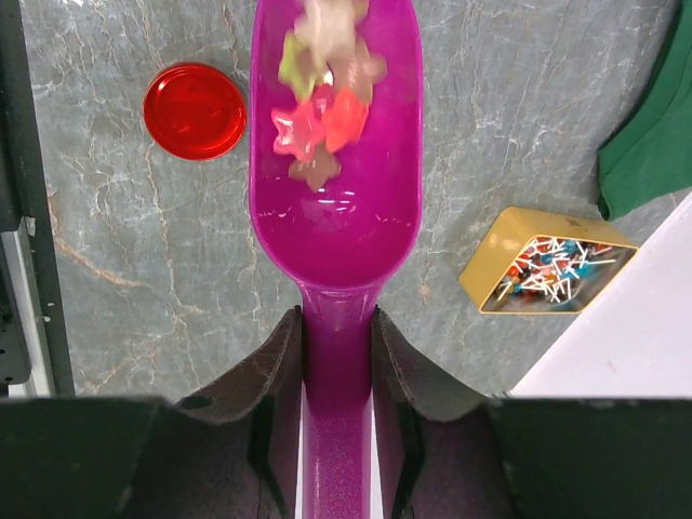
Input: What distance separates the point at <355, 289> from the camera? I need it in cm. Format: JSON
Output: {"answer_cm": 12.6}
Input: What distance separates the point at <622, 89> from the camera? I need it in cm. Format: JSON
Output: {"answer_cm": 39.2}
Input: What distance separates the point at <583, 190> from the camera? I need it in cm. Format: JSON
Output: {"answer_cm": 47.3}
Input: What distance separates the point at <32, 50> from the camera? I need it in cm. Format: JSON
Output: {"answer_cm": 23.9}
